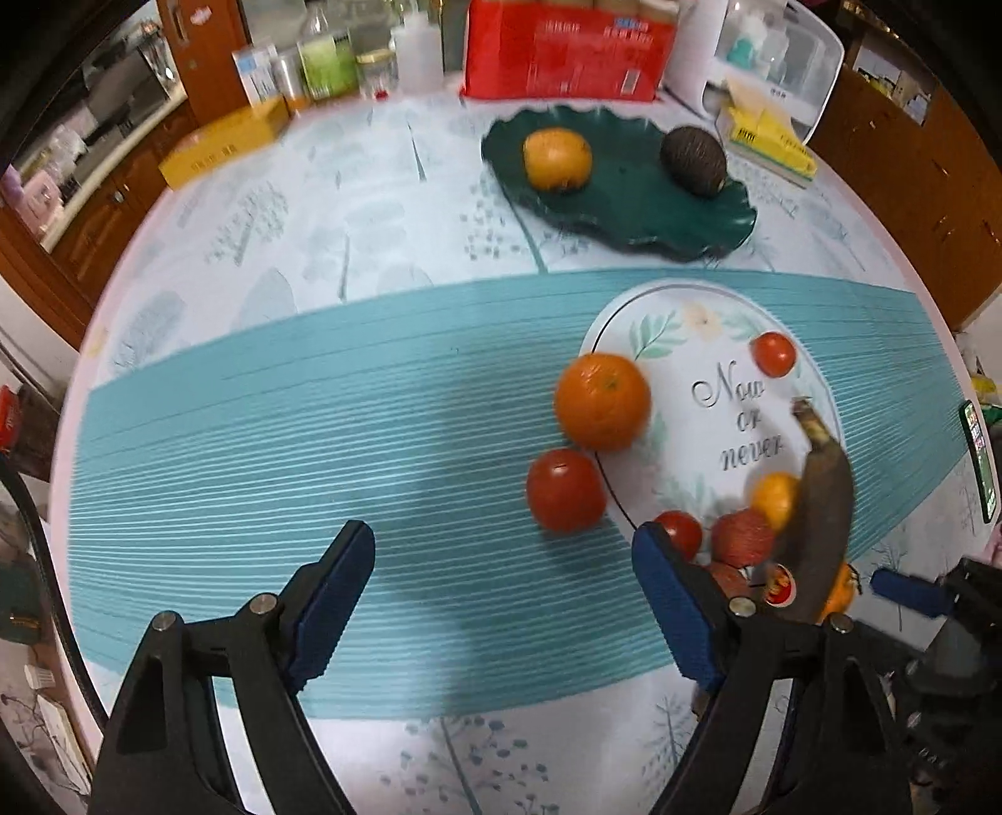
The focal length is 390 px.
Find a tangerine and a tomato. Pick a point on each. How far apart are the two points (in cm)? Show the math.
Tangerine: pixel (603, 394), depth ≈ 15.8 cm
Tomato: pixel (565, 493), depth ≈ 15.0 cm
Gap across the image ≈ 4.4 cm
Depth gap = 15.8 - 15.0 = 0.8 cm
Straight-line distance = √(gap across the image² + depth gap²) = √(4.4² + 0.8²) = 4.5 cm
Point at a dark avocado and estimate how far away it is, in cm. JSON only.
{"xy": [694, 157], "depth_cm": 23.7}
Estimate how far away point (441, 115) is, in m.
0.333
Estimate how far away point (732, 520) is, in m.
0.148
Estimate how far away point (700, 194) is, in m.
0.264
